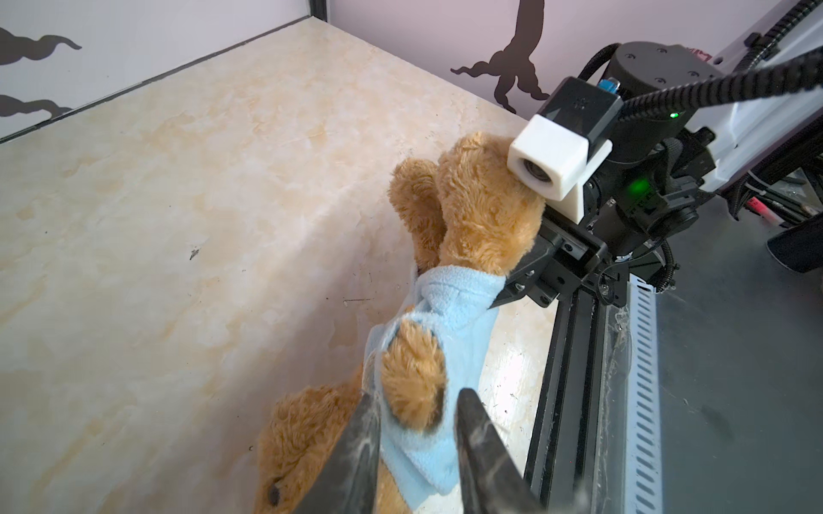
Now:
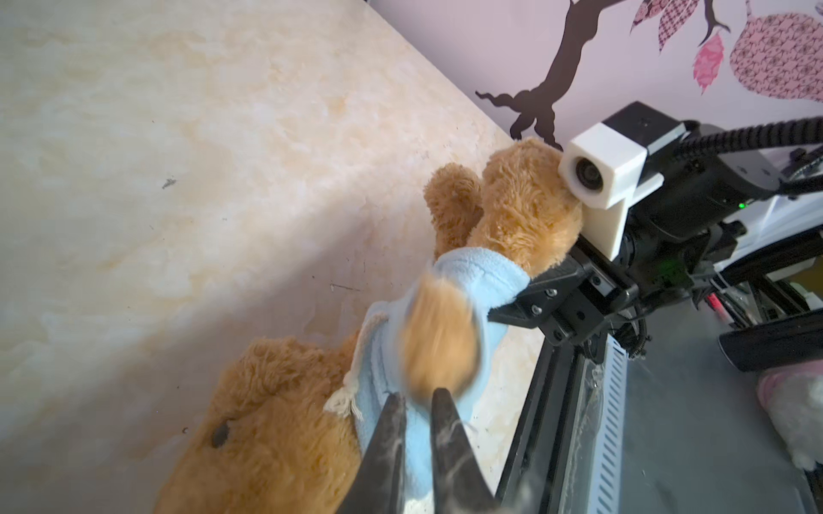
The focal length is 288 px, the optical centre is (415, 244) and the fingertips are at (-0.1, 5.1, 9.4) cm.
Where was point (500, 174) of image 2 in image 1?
[452, 186]
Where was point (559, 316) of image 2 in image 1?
[543, 283]
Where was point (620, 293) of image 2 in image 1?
[592, 255]
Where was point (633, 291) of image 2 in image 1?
[603, 251]
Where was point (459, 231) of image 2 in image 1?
[430, 234]
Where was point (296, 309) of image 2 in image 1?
[318, 329]
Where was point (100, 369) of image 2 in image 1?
[178, 415]
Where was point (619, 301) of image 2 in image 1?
[592, 263]
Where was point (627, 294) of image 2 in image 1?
[597, 256]
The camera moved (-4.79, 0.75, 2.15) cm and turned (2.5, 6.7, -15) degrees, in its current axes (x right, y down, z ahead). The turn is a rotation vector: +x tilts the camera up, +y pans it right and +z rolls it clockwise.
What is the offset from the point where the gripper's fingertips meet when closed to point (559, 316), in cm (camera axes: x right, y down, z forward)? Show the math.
In image 1: (543, 283)
Lens distortion: small
With the camera's turn undone = (543, 283) rotated by (-2.5, -6.7, 15) degrees = (490, 320)
Parallax in x = 490 - 559 = -69 px
Pixels from centre = 490 - 415 = 75 px
Depth = (focal length * move right - pixels from centre * move ahead) / parallax = (288 * (-4.79) - 75 * 2.15) / (-69) = (-1379.52 - 161.25) / (-69) = -1540.77 / (-69) = 22.3 cm
Right of the camera ~ 11.1 cm
Down from the camera ~ 5.2 cm
Offset = (right, down, depth) - fingertips = (11.1, 5.2, 22.3) - (-0.1, 5.1, 9.4) = (11.2, 0.1, 12.9) cm
Between the fingers? no
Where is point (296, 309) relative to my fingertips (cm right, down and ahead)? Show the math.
In image 1: (318, 329)
Lens distortion: small
With the camera's turn undone = (318, 329) rotated by (-2.5, -6.7, 15) degrees = (256, 313)
Parallax in x = 256 - 296 = -40 px
Pixels from centre = 256 - 415 = -159 px
Depth = (focal length * move right - pixels from centre * move ahead) / parallax = (288 * (-4.79) - (-159) * 2.15) / (-40) = (-1379.52 - (-341.85)) / (-40) = -1037.67 / (-40) = 25.9 cm
Right of the camera ~ -10.8 cm
Down from the camera ~ 5.5 cm
Offset = (right, down, depth) - fingertips = (-10.8, 5.5, 25.9) - (-0.1, 5.1, 9.4) = (-10.7, 0.4, 16.5) cm
Between the fingers? no
